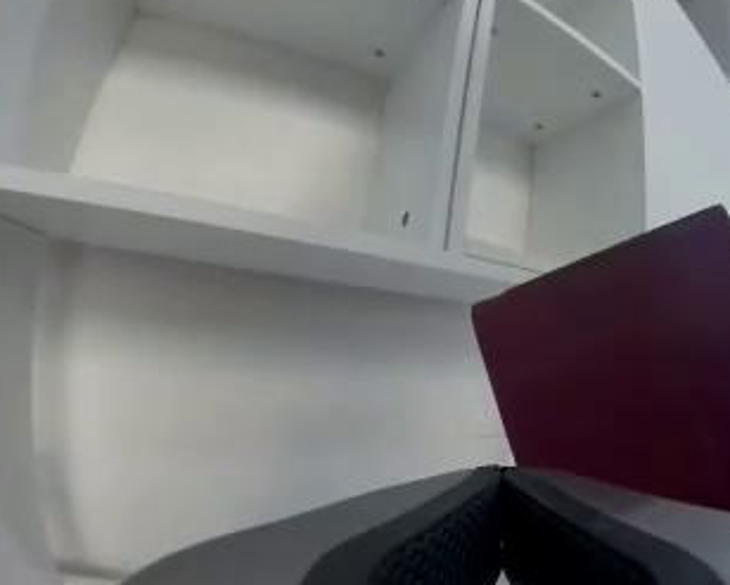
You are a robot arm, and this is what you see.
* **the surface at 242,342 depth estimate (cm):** 48.6
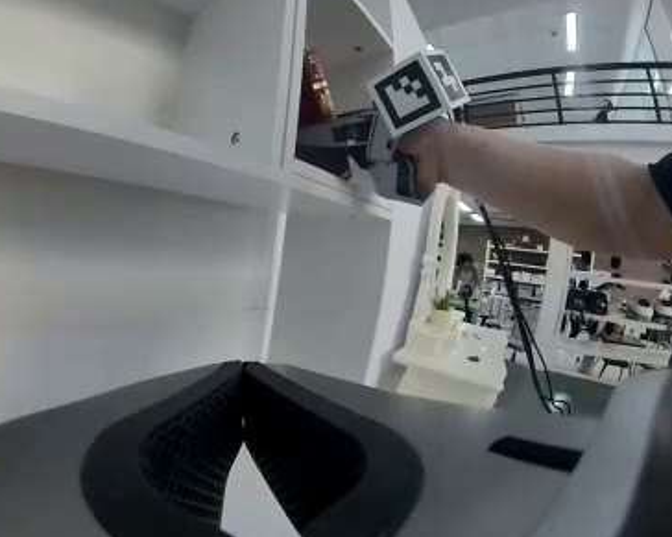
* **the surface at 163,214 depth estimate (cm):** 38.8
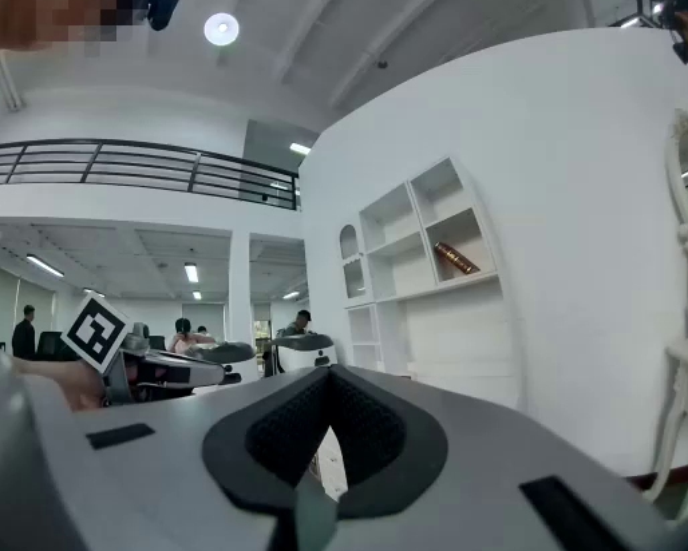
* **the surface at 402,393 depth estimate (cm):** 7.5
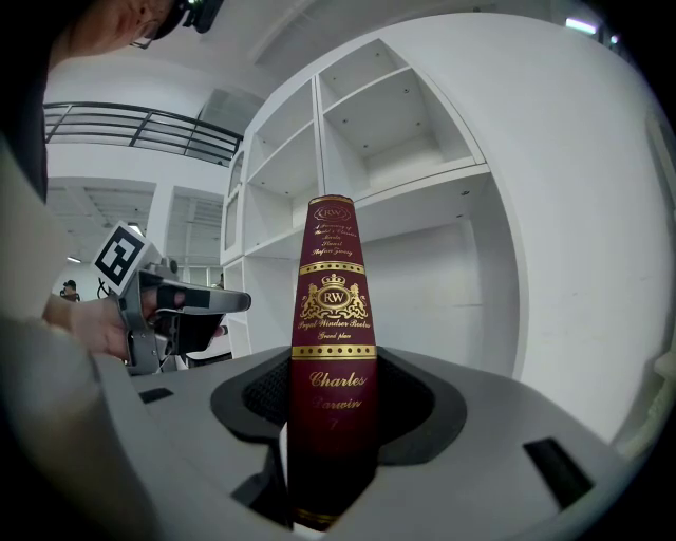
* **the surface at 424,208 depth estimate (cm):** 28.1
